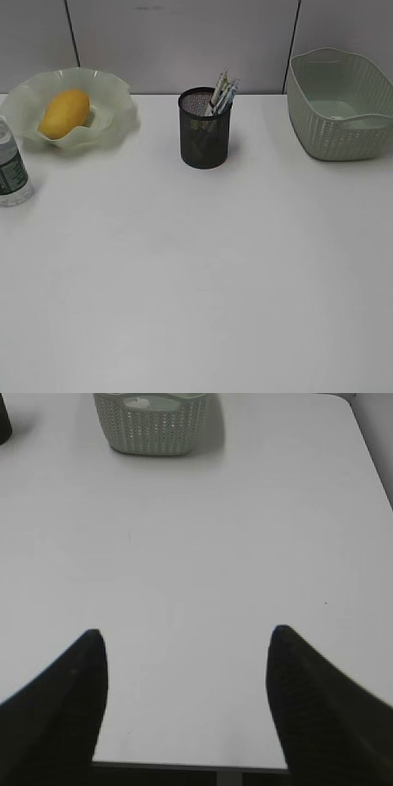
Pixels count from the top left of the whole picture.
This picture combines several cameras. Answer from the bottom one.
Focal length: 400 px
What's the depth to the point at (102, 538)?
Depth: 44.2 cm.
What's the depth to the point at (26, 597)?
Depth: 39.2 cm.
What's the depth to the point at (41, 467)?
Depth: 50.4 cm.
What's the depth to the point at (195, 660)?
Depth: 36.5 cm.
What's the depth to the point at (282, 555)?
Depth: 44.6 cm.
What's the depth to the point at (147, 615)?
Depth: 39.0 cm.
